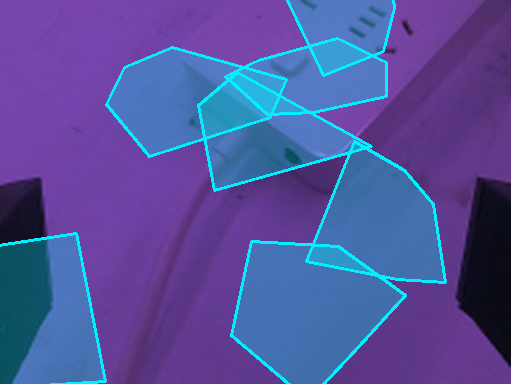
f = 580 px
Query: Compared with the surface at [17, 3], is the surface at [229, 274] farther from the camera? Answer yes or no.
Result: No.
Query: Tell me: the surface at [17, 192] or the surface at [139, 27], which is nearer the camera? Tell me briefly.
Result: The nearer one is the surface at [17, 192].
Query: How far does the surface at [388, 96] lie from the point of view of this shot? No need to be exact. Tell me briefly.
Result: About 22 cm from the camera.
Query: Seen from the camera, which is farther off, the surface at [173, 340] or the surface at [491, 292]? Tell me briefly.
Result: The more distant is the surface at [173, 340].
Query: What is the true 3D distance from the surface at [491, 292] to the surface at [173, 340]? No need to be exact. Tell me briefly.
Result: Approximately 14 cm.
